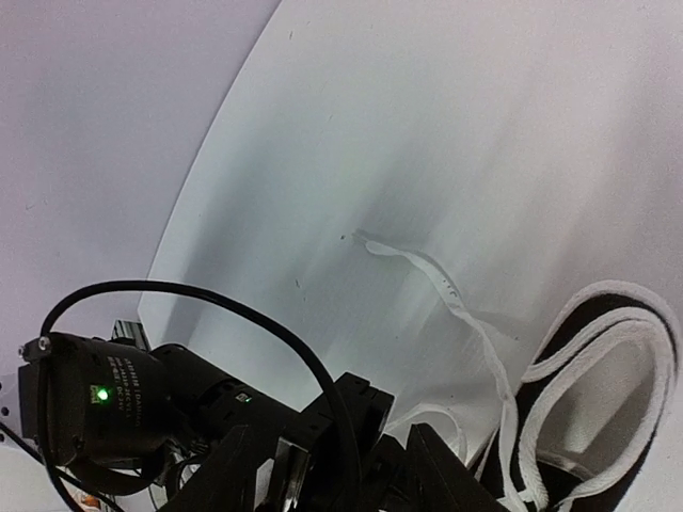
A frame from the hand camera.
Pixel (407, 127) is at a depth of 10.8 inches.
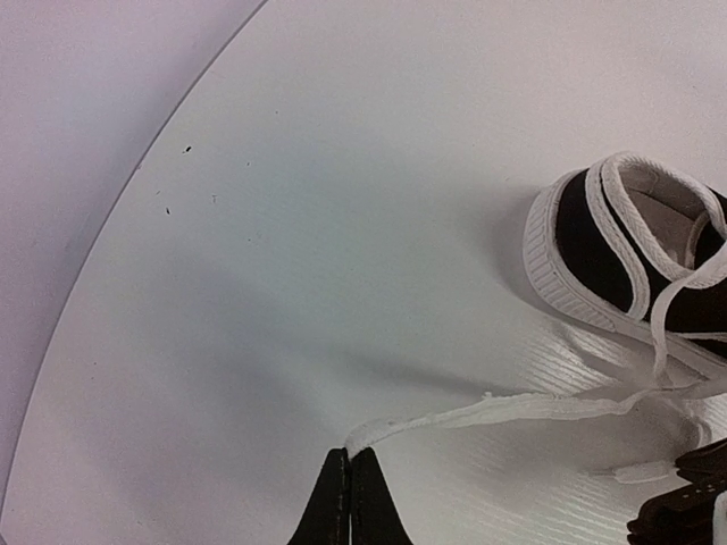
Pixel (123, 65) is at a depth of 9.9 inches.
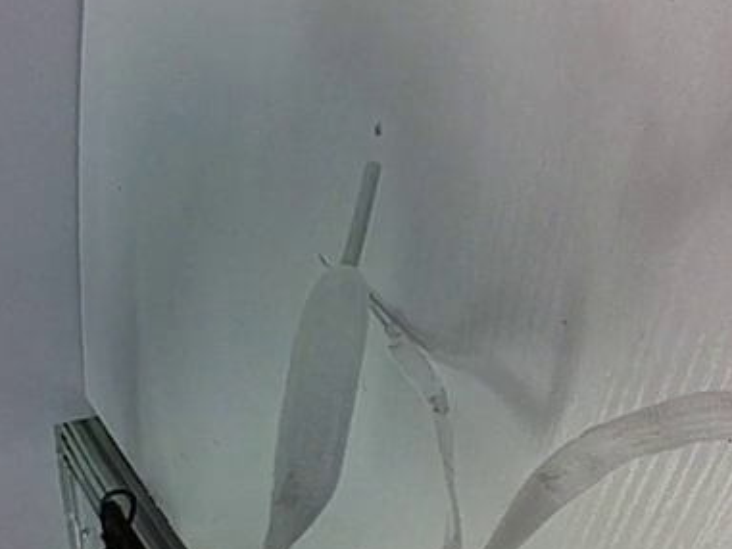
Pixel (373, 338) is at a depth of 9.9 inches.
